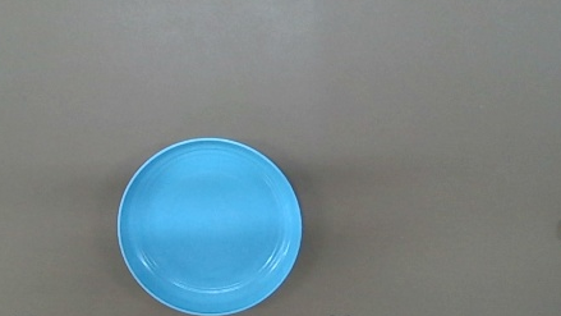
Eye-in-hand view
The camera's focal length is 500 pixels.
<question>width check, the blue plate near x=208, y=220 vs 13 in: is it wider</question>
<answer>no</answer>
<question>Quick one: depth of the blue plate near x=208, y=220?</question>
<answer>approximately 54.9 cm</answer>
